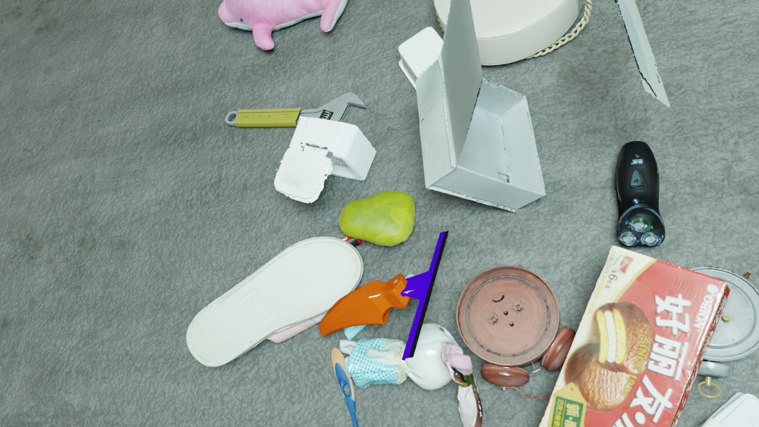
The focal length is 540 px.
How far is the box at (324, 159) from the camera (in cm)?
81.2
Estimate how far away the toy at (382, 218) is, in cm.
78.2
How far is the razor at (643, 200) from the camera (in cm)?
66.8
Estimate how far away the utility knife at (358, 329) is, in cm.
75.6
